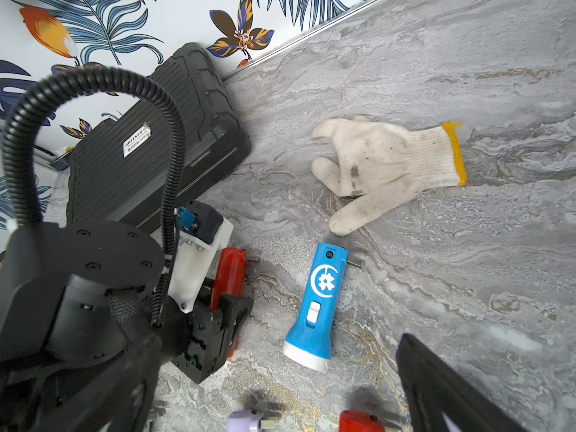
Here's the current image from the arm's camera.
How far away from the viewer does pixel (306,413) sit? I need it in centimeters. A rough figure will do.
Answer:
~26 cm
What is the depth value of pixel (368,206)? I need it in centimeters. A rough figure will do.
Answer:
~29 cm
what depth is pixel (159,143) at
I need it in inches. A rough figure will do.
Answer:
~16 in
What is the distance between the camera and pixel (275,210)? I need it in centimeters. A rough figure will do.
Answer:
~36 cm
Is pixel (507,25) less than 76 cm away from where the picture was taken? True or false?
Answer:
true
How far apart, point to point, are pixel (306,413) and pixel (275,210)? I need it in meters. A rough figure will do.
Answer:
~0.23 m
